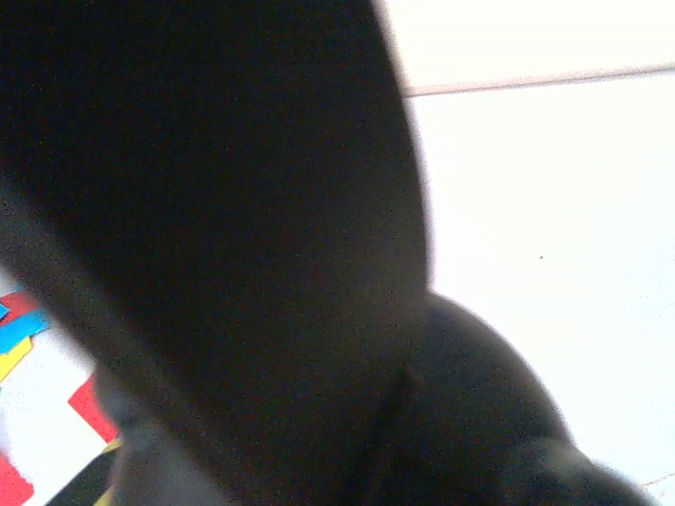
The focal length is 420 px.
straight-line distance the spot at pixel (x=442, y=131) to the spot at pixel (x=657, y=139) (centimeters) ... 19.6
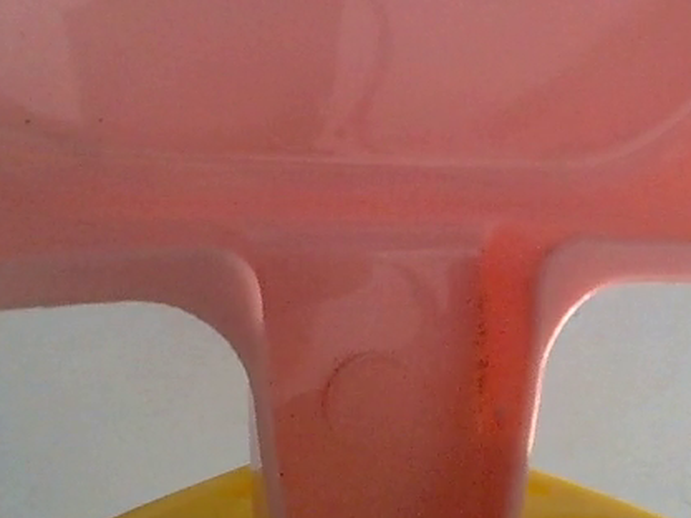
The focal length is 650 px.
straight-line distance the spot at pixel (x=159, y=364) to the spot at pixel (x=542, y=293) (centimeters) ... 17.3
